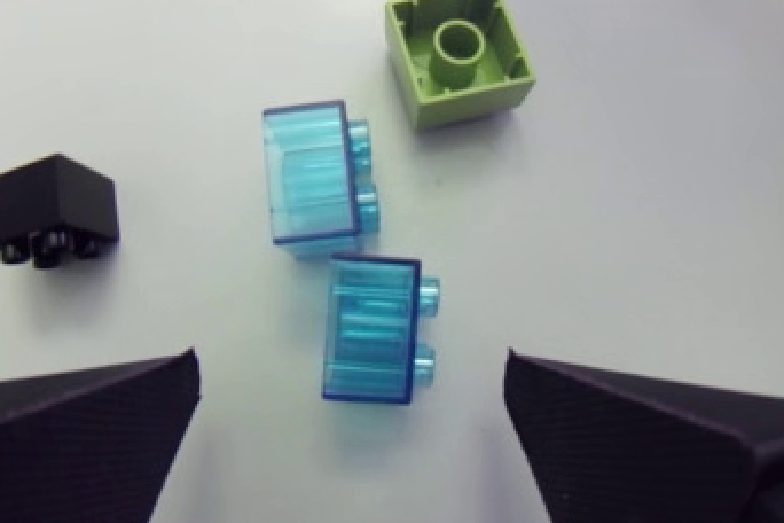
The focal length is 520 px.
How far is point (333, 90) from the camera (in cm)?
14.8
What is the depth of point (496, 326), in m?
0.136
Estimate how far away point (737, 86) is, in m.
0.141
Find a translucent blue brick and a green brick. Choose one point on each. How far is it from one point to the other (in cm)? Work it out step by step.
Translucent blue brick: pixel (383, 294), depth ≈ 11.2 cm
Green brick: pixel (459, 63), depth ≈ 12.4 cm
Difference in the image plane ≈ 6.0 cm
Depth difference = 12.4 - 11.2 = 1.2 cm
Straight-line distance = √(difference in the image plane² + depth difference²) = √(6.0² + 1.2²) = 6.1 cm
